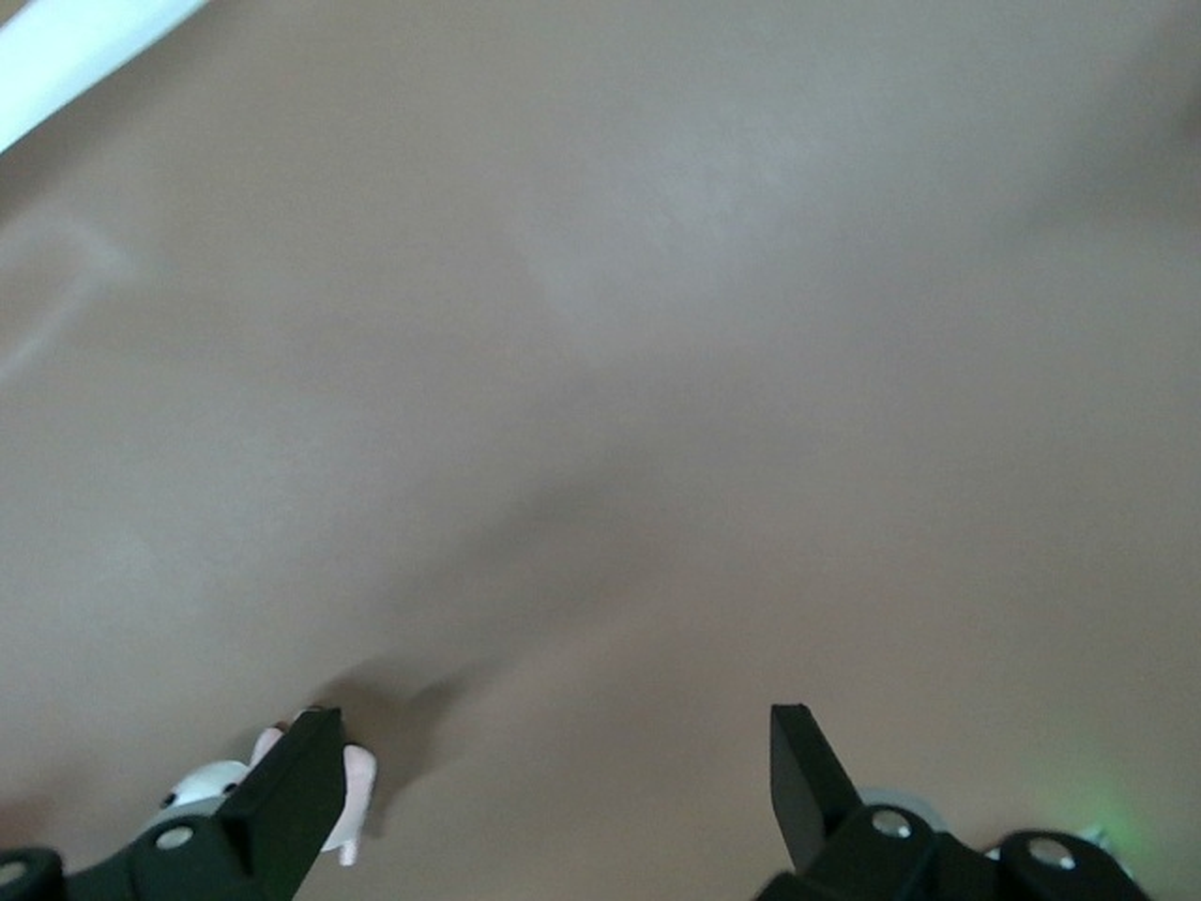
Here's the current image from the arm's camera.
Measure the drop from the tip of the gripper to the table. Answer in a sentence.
The tips are 44.3 cm up.

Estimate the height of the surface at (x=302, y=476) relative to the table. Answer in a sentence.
Its height is 0.0 cm.

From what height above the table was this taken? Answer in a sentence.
It's 59.1 cm up.

